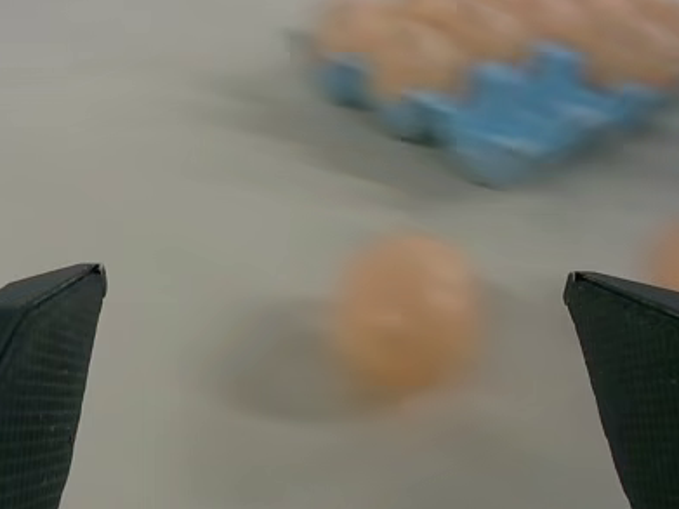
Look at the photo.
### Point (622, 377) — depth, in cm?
9.0 cm, roughly.

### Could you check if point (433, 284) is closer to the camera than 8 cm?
no

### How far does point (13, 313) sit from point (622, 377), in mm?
Estimated: 74 mm.

